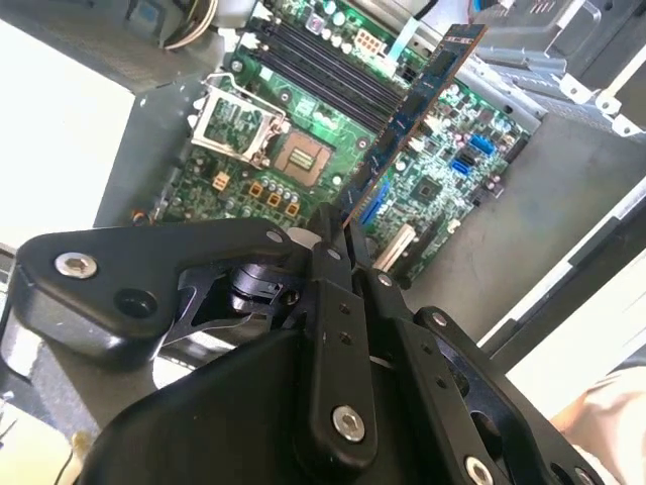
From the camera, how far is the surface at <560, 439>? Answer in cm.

I'd estimate 8.7 cm.

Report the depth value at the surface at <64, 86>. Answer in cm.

It's roughly 18.7 cm from the lens.

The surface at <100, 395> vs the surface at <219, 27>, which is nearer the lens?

Closer: the surface at <100, 395>

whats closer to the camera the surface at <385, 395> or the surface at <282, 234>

I'd say the surface at <385, 395>.

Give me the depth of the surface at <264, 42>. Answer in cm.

I'd say 29.9 cm.

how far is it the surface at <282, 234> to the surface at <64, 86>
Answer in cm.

Estimated: 15.0 cm.

